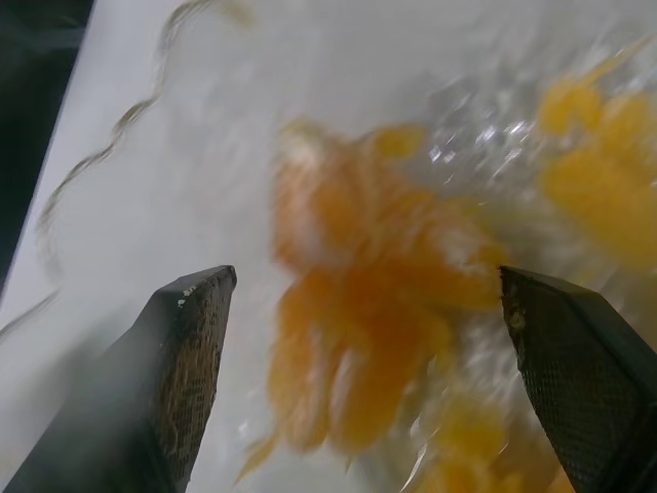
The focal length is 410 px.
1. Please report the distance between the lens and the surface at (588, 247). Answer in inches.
I'd estimate 4.0 inches.
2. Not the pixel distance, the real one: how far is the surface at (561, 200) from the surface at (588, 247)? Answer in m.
Straight line: 0.014 metres.
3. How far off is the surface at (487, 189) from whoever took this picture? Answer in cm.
Roughly 10.9 centimetres.
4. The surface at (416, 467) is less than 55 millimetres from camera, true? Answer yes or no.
no
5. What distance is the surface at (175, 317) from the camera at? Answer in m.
Looks like 0.067 metres.
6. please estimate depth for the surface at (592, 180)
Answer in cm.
The camera is 10.1 centimetres from the surface at (592, 180).
